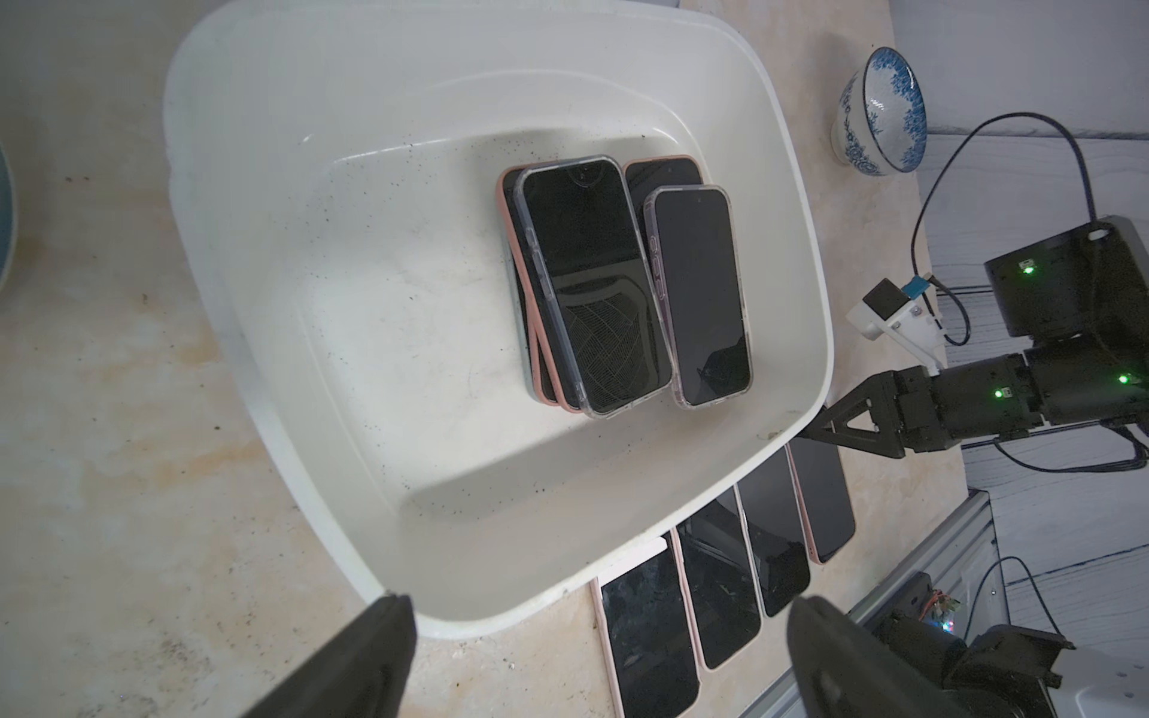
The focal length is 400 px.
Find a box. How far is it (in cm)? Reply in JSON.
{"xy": [204, 248], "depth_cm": 14.4}
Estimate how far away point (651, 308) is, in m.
0.275
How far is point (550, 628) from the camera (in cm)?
28.0
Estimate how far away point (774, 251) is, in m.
0.323
